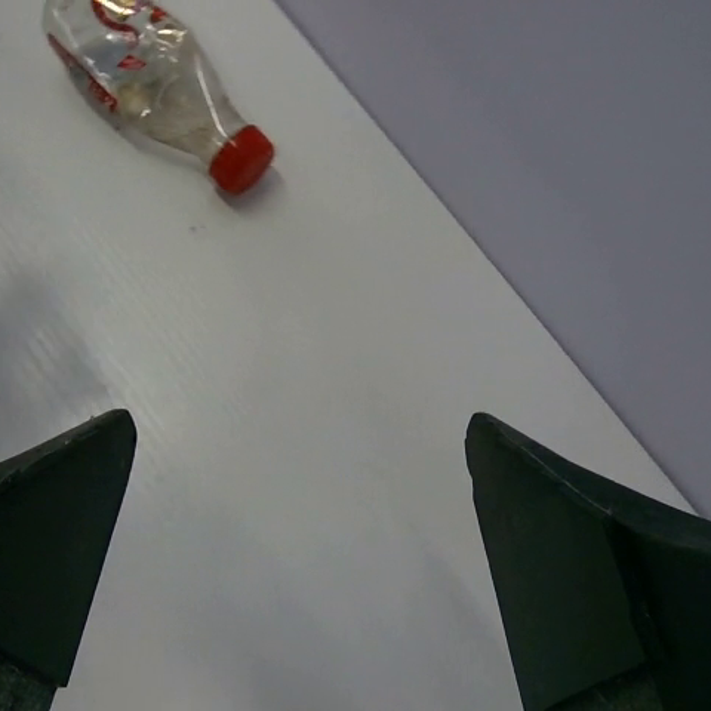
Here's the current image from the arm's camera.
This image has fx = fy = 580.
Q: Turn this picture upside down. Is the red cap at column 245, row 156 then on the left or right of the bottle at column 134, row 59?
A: Left.
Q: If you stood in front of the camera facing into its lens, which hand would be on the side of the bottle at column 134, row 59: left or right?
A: Right.
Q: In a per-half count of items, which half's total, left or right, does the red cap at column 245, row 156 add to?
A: Left.
